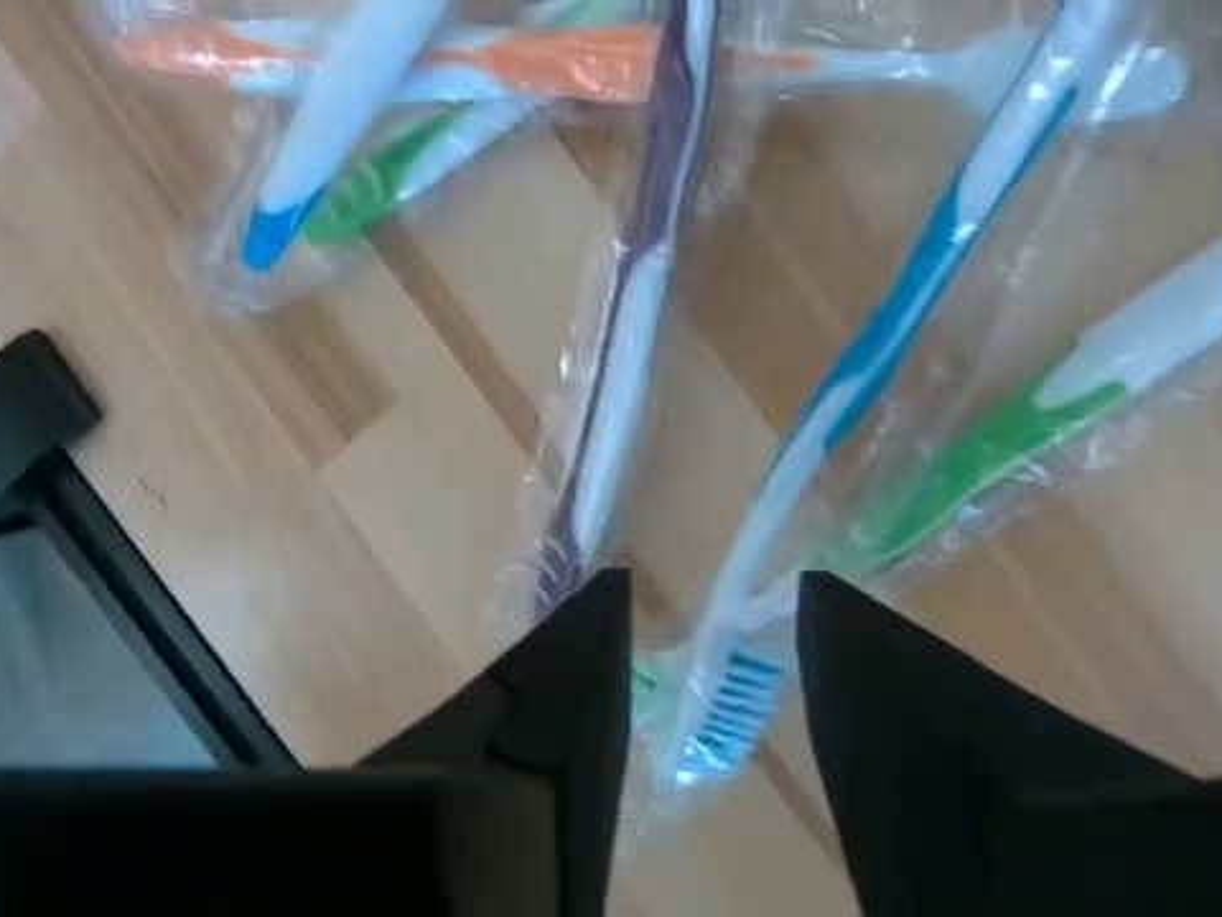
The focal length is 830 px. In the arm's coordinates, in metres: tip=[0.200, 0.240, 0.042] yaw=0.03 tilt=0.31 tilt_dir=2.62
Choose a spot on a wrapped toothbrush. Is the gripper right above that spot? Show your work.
Wrapped toothbrush: pixel (854, 472)
Spot straight below the gripper: (762, 508)
Gap right in the picture ≈ 0.016 m
Gap up in the picture ≈ 0.008 m
Picture right, in the arm's axes = (cos(yaw), sin(yaw)) = (cos(0.03), sin(0.03)) = (1.000, 0.030)
Picture up, in the arm's axes = (-sin(yaw), cos(yaw)) = (-0.030, 1.000)
Move = gap right * picture right + gap up * picture up = 0.016 * (1.000, 0.030) + 0.008 * (-0.030, 1.000) = (0.016, 0.008) m
Goal = tip + move = (0.200, 0.240) + (0.016, 0.008) = (0.216, 0.248) m
Distance to move = sqrt(0.016^2 + 0.008^2) = 0.018 m
Lined up (within 0.02 m)? 0.018 < 0.02, so yes
